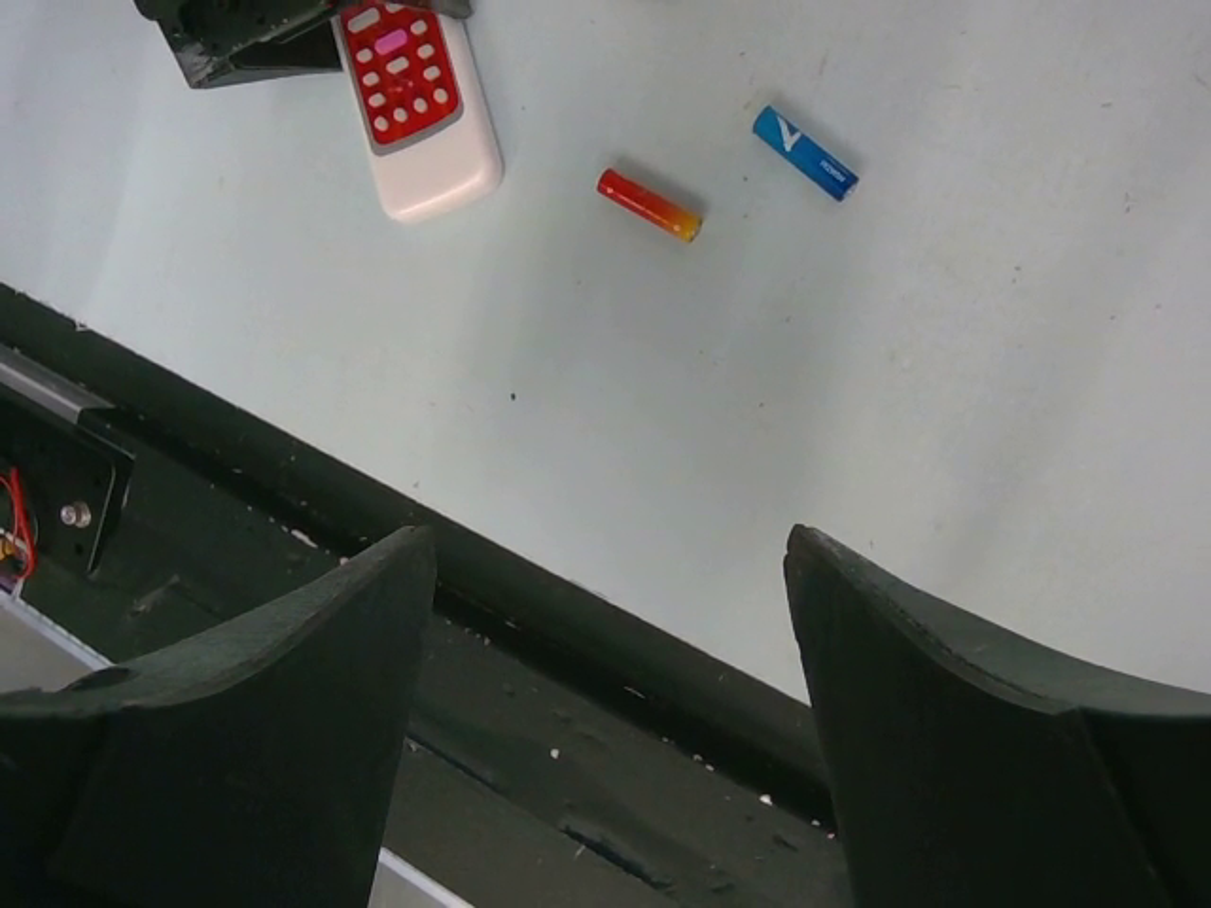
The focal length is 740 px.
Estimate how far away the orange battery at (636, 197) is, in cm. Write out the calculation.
True size ≈ 4.4 cm
Opposite edges: (600, 177), (697, 231)
Size in pixels = √((697 − 600)² + (231 − 177)²) = 111 px
Depth = focal length × true size / size in pixels = 740 × 4.4 / 111 = 29.3 cm
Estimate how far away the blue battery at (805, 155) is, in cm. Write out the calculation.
True size ≈ 4.2 cm
Opposite edges: (759, 117), (849, 190)
Size in pixels = √((849 − 759)² + (190 − 117)²) = 116 px
Depth = focal length × true size / size in pixels = 740 × 4.2 / 116 = 26.8 cm
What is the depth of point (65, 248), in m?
0.380
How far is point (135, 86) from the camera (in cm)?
35.7
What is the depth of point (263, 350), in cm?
34.9
